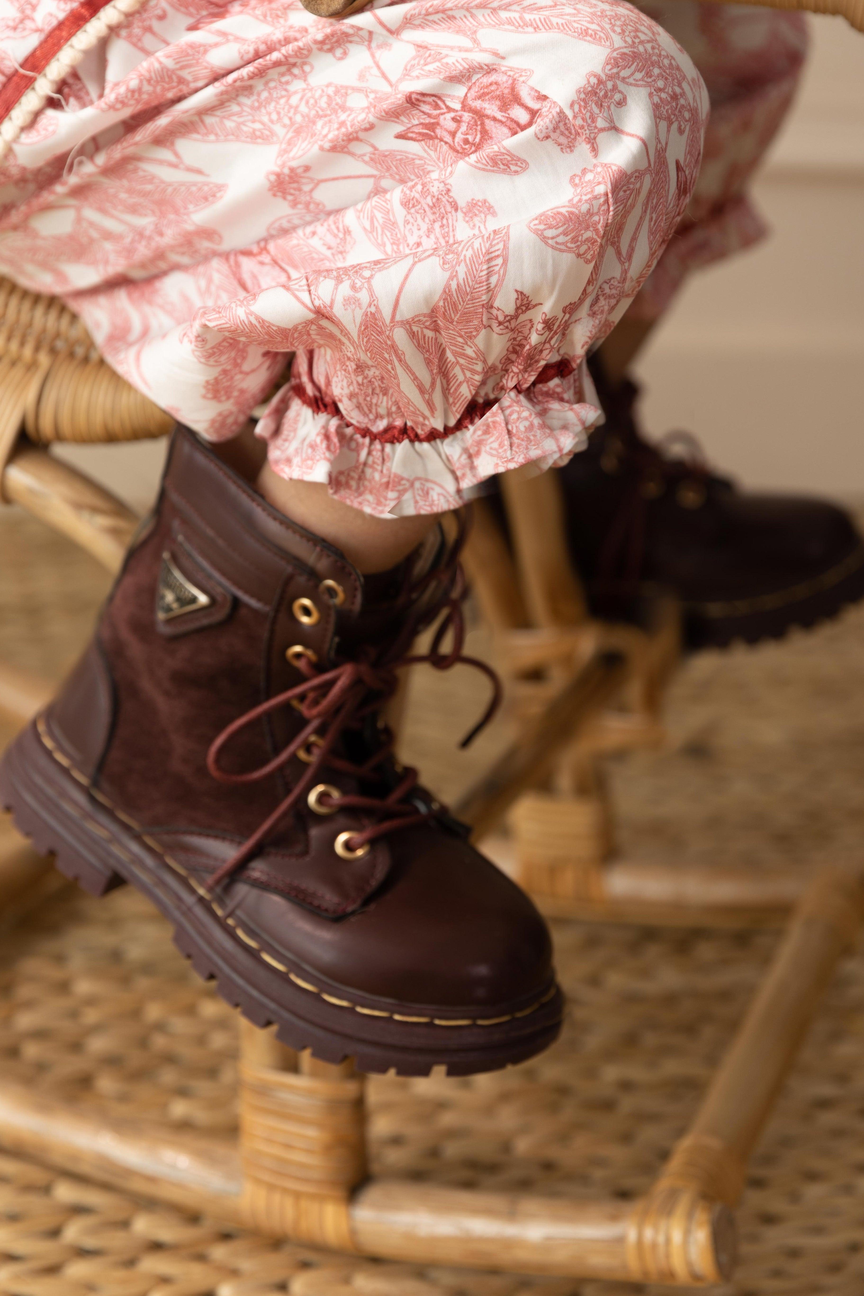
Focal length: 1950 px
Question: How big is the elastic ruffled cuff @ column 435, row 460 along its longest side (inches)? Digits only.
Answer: 3

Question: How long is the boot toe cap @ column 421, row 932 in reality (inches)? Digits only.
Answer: 4

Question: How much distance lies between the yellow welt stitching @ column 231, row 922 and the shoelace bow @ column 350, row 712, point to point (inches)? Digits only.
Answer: 3

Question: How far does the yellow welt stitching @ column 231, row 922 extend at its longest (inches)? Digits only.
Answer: 7

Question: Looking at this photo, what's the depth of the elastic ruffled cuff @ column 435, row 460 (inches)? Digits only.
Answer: 20

